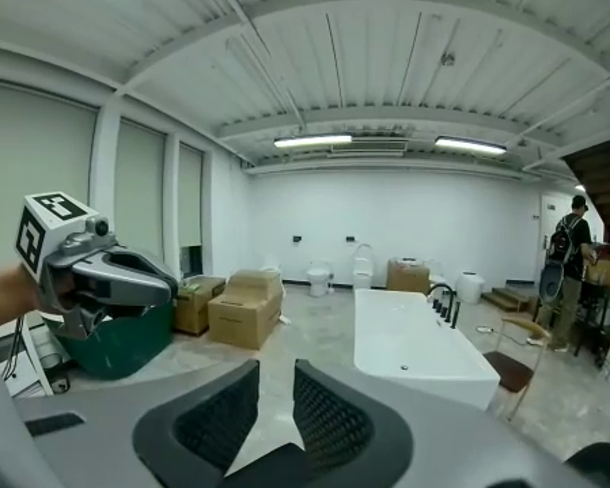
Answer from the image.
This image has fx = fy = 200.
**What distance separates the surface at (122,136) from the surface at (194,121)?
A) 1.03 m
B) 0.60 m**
A

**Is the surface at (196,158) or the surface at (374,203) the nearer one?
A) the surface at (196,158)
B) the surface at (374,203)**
A

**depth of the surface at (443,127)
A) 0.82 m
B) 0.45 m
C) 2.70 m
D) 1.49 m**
C

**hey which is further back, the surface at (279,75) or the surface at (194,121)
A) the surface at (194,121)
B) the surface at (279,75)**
A

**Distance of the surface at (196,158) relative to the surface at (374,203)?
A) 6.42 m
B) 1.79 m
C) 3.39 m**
C

